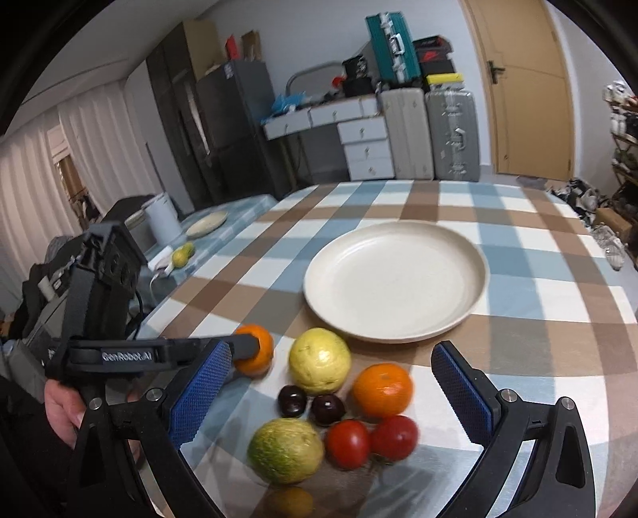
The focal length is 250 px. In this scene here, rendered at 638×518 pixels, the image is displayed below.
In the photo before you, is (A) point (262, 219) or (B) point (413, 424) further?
(A) point (262, 219)

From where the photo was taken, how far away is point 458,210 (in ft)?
1.229

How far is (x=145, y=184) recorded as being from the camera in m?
2.445

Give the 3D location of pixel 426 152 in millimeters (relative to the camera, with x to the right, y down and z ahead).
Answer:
(677, -869, 1472)

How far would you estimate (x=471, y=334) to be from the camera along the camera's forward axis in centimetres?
19.1

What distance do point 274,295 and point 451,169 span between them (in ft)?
5.467

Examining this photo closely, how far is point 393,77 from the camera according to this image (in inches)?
48.39

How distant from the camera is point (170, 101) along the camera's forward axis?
5.757 feet

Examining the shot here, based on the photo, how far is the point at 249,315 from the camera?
0.935 feet

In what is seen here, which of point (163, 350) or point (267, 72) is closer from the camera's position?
point (163, 350)

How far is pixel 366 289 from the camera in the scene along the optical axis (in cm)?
26.8

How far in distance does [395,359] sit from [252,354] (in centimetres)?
11.8

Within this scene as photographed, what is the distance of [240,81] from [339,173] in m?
1.310

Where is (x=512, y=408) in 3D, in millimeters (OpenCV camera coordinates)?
(60, 43, 55)

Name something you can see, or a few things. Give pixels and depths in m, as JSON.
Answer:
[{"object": "orange", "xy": [260, 339], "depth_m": 0.191}, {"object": "empty plate", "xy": [474, 255], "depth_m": 0.240}]

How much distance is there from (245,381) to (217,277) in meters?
0.227

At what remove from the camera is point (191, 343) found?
0.502ft

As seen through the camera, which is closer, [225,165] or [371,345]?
[371,345]
